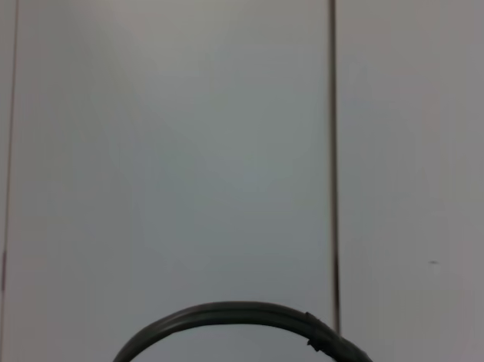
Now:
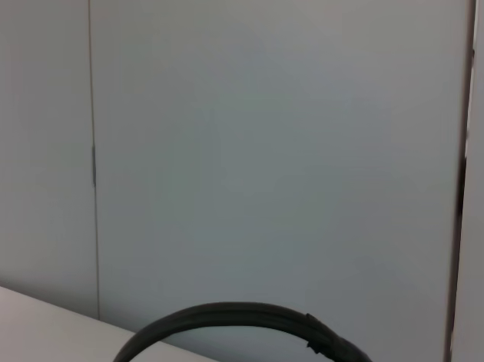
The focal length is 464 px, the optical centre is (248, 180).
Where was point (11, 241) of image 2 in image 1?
out of view
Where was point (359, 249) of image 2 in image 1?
[258, 342]
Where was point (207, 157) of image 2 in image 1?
[120, 259]
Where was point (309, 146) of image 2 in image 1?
[213, 248]
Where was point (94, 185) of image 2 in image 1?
[1, 290]
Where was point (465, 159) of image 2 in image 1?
[338, 260]
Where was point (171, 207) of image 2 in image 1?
[81, 310]
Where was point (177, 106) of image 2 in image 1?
[92, 212]
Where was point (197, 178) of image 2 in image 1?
[108, 280]
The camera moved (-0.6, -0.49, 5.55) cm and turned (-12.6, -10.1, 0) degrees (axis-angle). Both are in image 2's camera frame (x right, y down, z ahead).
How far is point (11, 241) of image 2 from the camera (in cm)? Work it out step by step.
Match in image 1: out of view, so can't triangulate
Estimated depth ≈ 62.5 cm
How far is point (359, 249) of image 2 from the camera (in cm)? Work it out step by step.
Match in image 1: (258, 342)
Lens distortion: small
Without the rotation = (258, 342) rotated by (12.6, 10.1, 0) degrees = (339, 236)
Shift in x = 339 - 359 = -20 px
Pixels from centre = 339 - 248 = 91 px
Depth = (focal length * move right - pixels from centre * move ahead) / shift = (464 * (-0.6) - 91 * 5.55) / (-20) = (-278.4 - 505.05) / (-20) = -783.45 / (-20) = 39.2 cm
